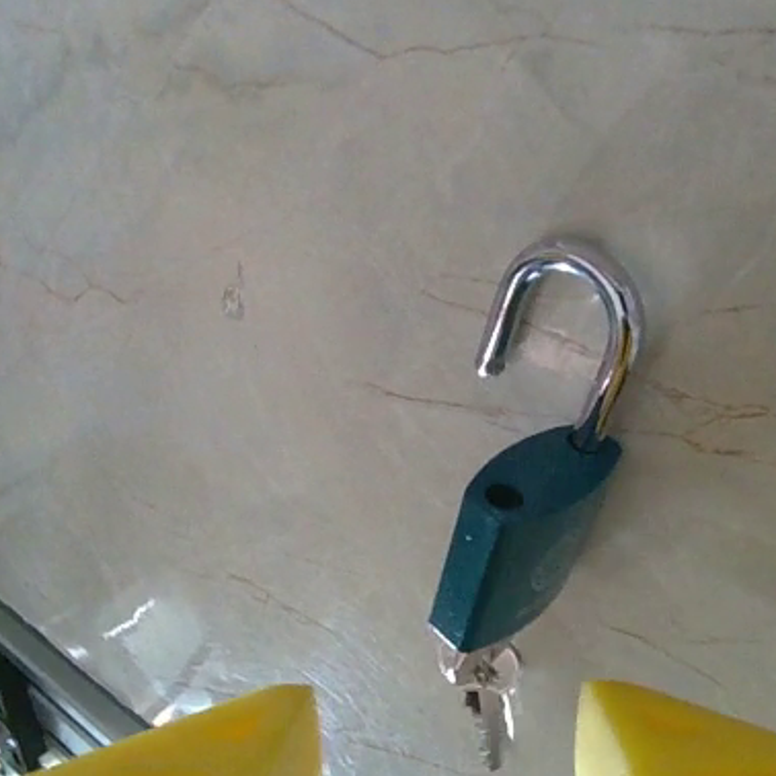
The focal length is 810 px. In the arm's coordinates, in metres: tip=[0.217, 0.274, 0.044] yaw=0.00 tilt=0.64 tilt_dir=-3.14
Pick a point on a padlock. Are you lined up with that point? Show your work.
Padlock: at (530, 506)
Where the gripper would land if lowered straight down: (535, 628)
Error right in the picture ≈ -0.001 m
Error up in the picture ≈ 0.020 m
Picture right, in the arm's axes = (cos(yaw), sin(yaw)) = (cos(0.00), sin(0.00)) = (1.000, 0.000)
Picture up, in the arm's axes = (-sin(yaw), cos(yaw)) = (0.000, 1.000)
Move = error right · picture right + error up · picture up = -0.001 · (1.000, 0.000) + 0.020 · (0.000, 1.000) = (-0.001, 0.020) m
New position = tip + move = (0.217, 0.274) + (-0.001, 0.020) = (0.216, 0.294) m
Length of the move = √((-0.001)² + 0.020²) = 0.02002 m
Lined up (within 0.02 m)? 0.02002 ≥ 0.02, so no
